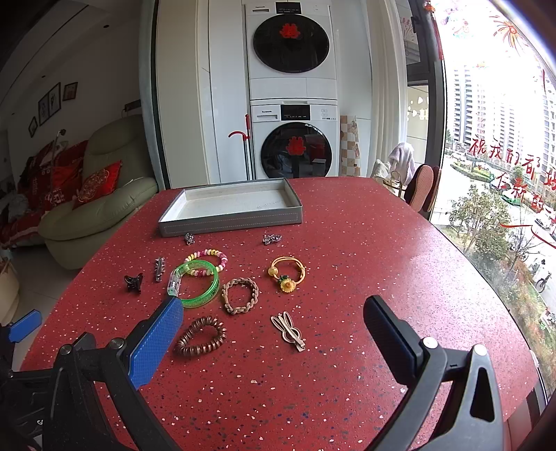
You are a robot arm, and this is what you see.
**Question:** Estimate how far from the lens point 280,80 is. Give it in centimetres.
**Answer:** It's 112.6 centimetres away.

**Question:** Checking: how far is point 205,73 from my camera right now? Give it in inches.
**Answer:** About 39.6 inches from the camera.

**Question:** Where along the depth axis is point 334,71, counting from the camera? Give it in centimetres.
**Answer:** Roughly 106.9 centimetres from the viewpoint.

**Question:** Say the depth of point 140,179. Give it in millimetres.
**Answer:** It's about 1109 millimetres away.

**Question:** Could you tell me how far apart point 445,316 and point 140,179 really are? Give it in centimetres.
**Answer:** Straight line: 145.9 centimetres.

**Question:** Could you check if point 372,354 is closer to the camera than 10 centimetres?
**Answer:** no

